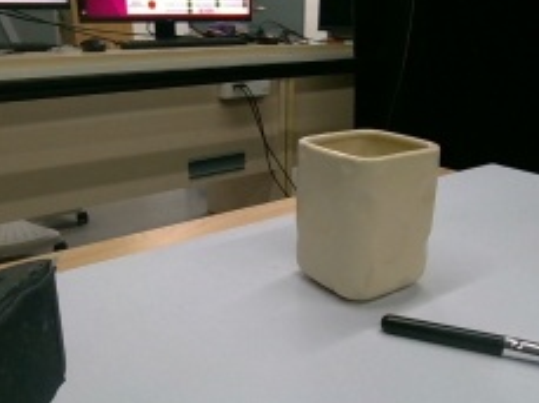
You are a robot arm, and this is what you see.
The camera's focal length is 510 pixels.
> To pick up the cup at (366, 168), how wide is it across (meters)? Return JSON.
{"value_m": 0.095}
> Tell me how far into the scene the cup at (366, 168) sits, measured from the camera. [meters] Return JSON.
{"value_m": 0.323}
